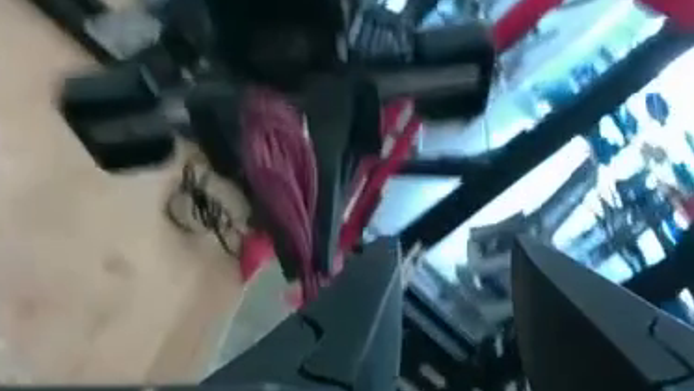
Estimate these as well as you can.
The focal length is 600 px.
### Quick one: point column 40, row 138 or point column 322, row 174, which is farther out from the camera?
Point column 40, row 138, I'd say.

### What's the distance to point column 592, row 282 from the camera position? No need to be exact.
I'd estimate 8 cm.

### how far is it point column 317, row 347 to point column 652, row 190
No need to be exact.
Roughly 479 cm in a straight line.

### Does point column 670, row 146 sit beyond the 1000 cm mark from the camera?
nope

